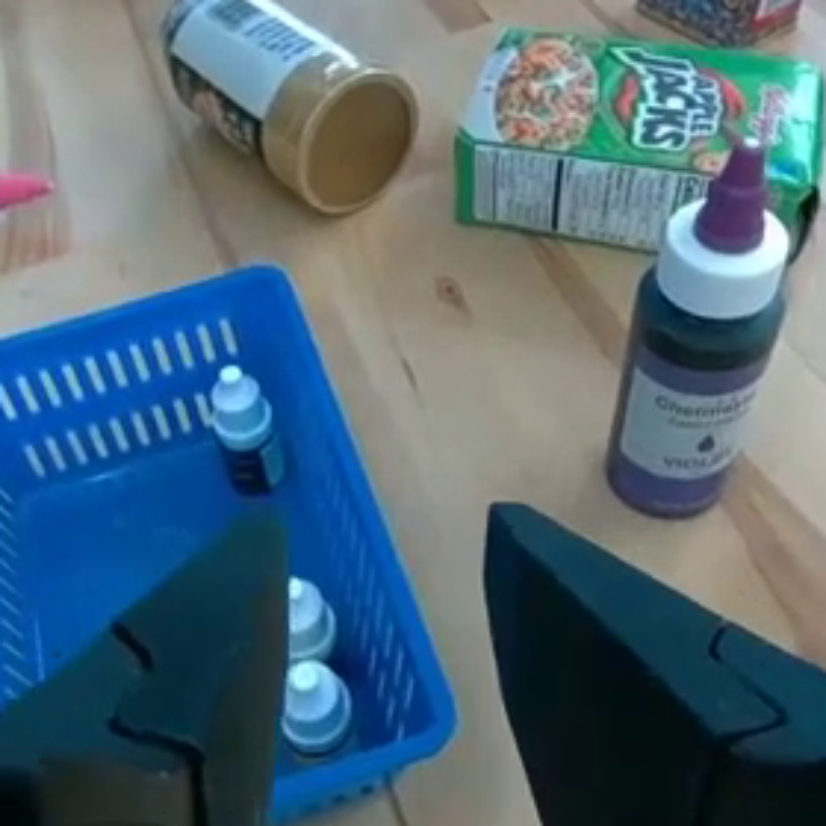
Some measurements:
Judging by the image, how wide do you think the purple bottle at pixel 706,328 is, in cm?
To grasp the purple bottle at pixel 706,328, the gripper must open about 3.3 centimeters.

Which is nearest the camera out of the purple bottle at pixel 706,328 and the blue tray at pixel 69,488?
In this photo, of the purple bottle at pixel 706,328 and the blue tray at pixel 69,488, the one closer to the camera is the purple bottle.

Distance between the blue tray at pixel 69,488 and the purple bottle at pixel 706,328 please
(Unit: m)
The distance of the blue tray at pixel 69,488 from the purple bottle at pixel 706,328 is about 0.198 meters.

